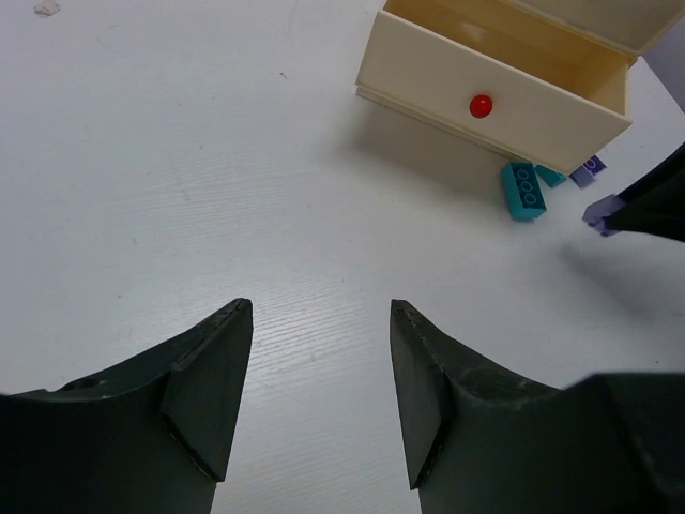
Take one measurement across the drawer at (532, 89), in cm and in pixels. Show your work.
True size ≈ 22.1 cm
Opposite edges: (374, 26), (626, 127)
Size in pixels = sqrt((626 - 374)^2 + (127 - 26)^2) = 271 px
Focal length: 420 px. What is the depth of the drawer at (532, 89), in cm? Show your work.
Distance from the camera = focal length * true size / size in pixels = 420 * 22.1 / 271 = 34.3 cm
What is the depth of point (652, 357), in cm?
43.8
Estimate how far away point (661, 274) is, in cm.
48.7
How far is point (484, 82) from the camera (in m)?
0.35
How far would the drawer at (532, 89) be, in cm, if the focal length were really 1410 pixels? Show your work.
Distance from the camera = focal length * true size / size in pixels = 1410 * 22.1 / 271 = 115.0 cm
